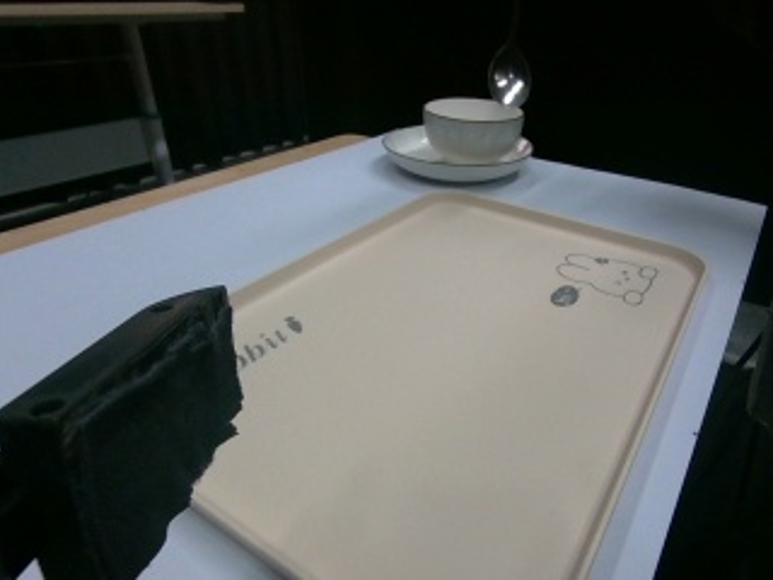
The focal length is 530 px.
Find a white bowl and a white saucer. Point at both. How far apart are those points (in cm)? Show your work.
White bowl: pixel (472, 126), depth ≈ 55.2 cm
White saucer: pixel (414, 155), depth ≈ 61.3 cm
Gap across the image ≈ 6.6 cm
Depth gap = 61.3 − 55.2 = 6.1 cm
Total distance = √(gap across the image² + depth gap²) = √(6.6² + 6.1²) = 9.0 cm
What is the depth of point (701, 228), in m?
0.507
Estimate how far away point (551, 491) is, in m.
0.238
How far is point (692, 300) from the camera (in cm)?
38.0
